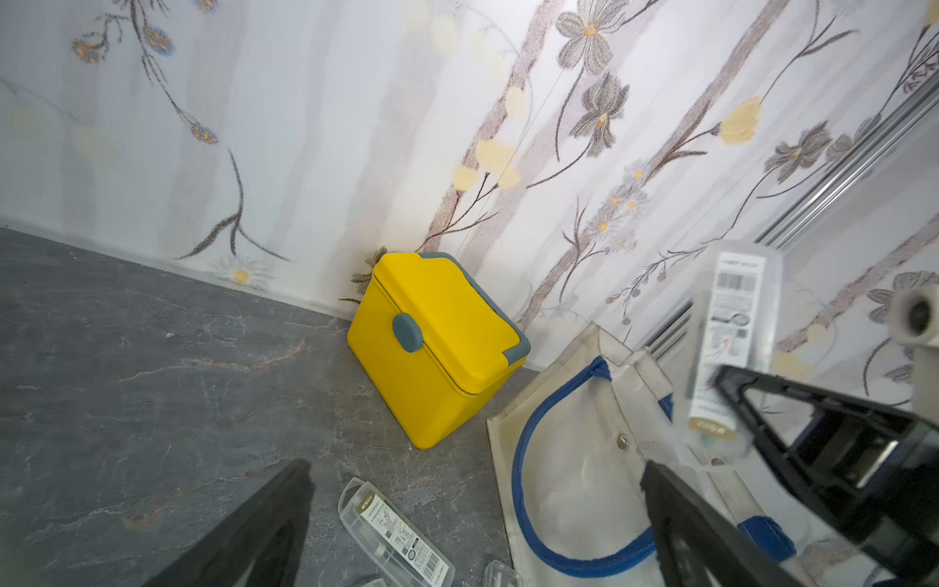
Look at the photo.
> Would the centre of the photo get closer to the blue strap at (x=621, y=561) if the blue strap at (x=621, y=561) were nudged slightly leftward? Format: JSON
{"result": "yes"}
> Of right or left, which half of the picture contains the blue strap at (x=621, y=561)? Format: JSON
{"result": "right"}
